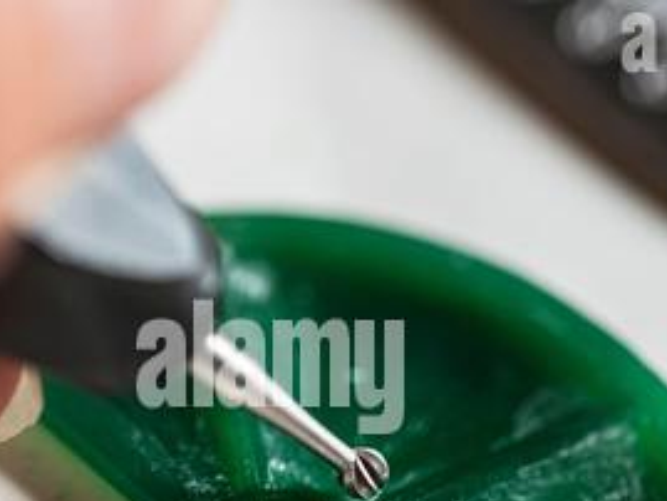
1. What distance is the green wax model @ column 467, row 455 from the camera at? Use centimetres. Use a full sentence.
In this image, the depth of the green wax model @ column 467, row 455 is roughly 20.2 centimetres.
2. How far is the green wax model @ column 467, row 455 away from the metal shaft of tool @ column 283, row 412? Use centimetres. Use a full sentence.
The segment joining the green wax model @ column 467, row 455 and the metal shaft of tool @ column 283, row 412 has a length of 1.9 centimetres.
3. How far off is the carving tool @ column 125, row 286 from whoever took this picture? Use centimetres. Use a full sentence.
Measured from the camera, the carving tool @ column 125, row 286 is 16.4 centimetres away.
